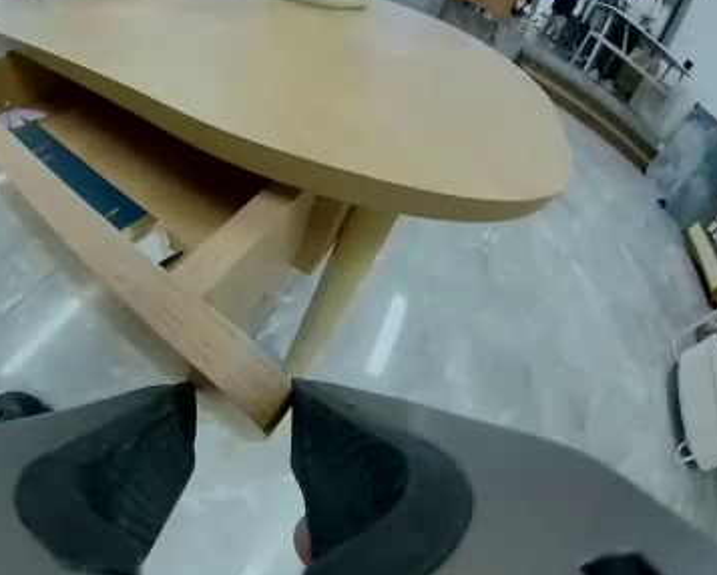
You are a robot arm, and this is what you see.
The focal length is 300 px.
camera to the point at 517,117 longer than camera to the point at 189,65? Yes or no?
Yes
Please determine whether the point at 424,320 is closer to the camera than the point at 197,481. Yes or no?
No
How far from the camera would you say the point at 342,73 is?
The range from the camera to the point at 342,73 is 156 mm.
